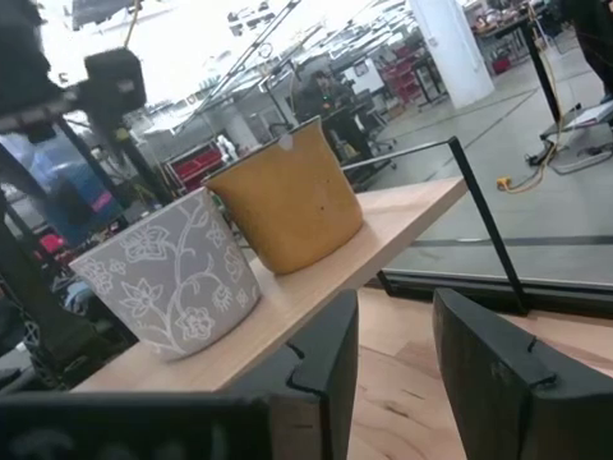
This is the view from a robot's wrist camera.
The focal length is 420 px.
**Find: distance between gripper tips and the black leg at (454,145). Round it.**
25 cm

